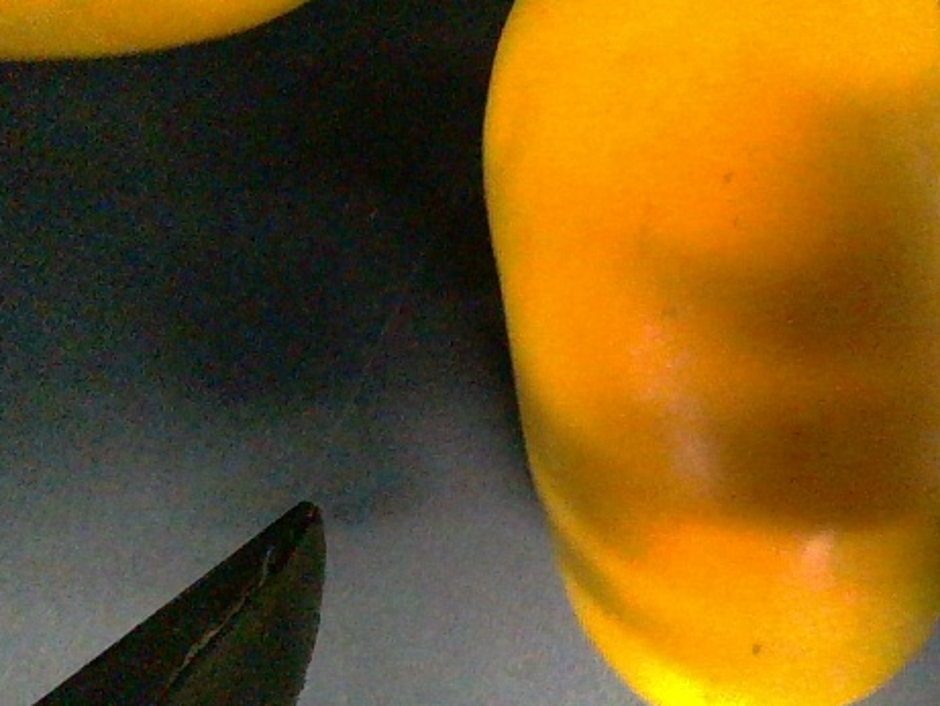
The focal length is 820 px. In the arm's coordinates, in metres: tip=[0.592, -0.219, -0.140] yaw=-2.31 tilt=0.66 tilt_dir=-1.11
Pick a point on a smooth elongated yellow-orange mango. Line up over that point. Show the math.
Smooth elongated yellow-orange mango: pixel (753, 309)
Going straight down, the gripper lands at: (653, 538)
Gap right in the image: about 0.000 m
Gap up in the image: about 0.025 m
Image right, in the arm's axes = (cos(yaw), sin(yaw)) = (cos(-2.31), sin(-2.31)) = (-0.674, -0.739)
Image up, in the arm's axes = (-sin(yaw), cos(yaw)) = (0.739, -0.674)
Move = gap right * image right + gap up * image up = 0.000 * (-0.674, -0.739) + 0.025 * (0.739, -0.674) = (0.018, -0.017) m
Target = tip + move = (0.592, -0.219) + (0.018, -0.017) = (0.610, -0.236) m
Length of the move = sqrt(0.018^2 + (-0.017)^2) = 0.025 m
Lined up before moving (within 0.02 m)? 0.025 >= 0.02, so no
